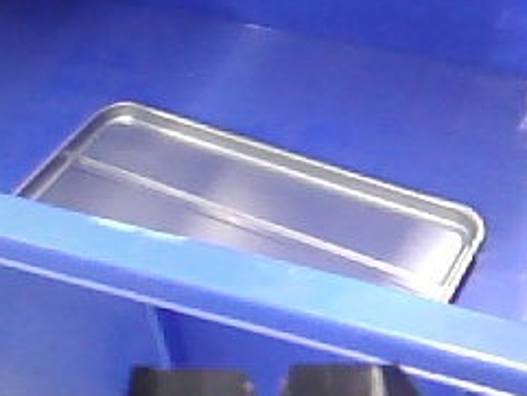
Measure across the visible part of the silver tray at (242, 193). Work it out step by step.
True size ≈ 23.6 cm
Endpoints: (64, 147), (475, 253)
Apparent size = √((475 − 64)² + (253 − 147)²) = 424 px
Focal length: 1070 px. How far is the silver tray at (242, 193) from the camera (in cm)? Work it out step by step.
Distance from the camera = focal length × true size ÷ apparent size = 1070 × 23.6 ÷ 424 = 59.6 cm
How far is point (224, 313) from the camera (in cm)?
31.3
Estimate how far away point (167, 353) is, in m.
0.340
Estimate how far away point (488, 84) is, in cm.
61.3
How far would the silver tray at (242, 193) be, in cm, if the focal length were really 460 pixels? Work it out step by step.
Distance from the camera = focal length × true size ÷ apparent size = 460 × 23.6 ÷ 424 = 25.6 cm
